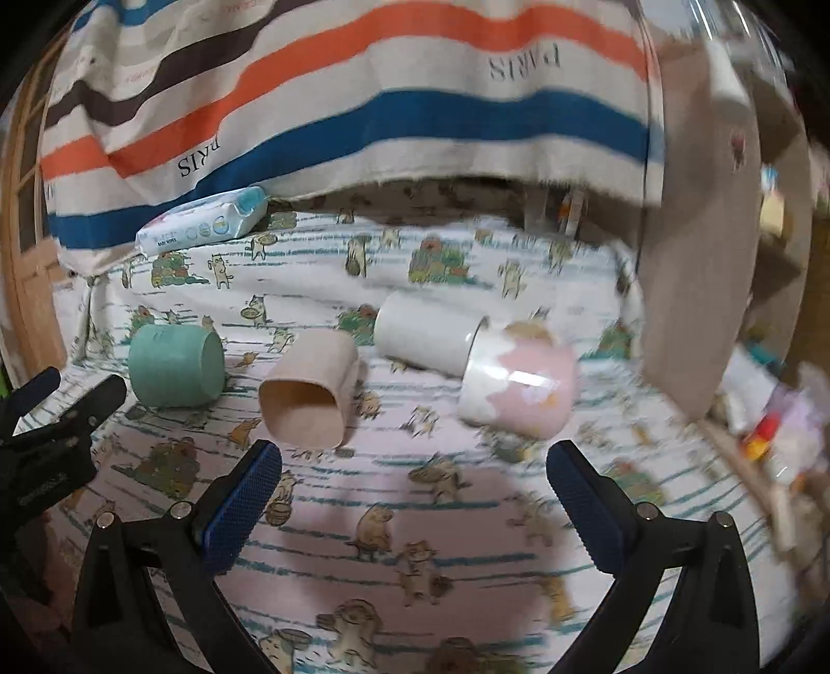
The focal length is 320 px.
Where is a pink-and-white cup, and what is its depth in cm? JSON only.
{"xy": [517, 384], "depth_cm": 23.2}
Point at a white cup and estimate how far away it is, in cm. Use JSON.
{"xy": [425, 333], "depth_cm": 33.3}
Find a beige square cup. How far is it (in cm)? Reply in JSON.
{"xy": [306, 394], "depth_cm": 29.1}
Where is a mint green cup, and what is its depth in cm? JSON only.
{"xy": [177, 363], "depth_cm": 23.8}
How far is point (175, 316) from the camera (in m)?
0.384
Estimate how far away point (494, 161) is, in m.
0.351
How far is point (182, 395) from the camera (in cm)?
25.0
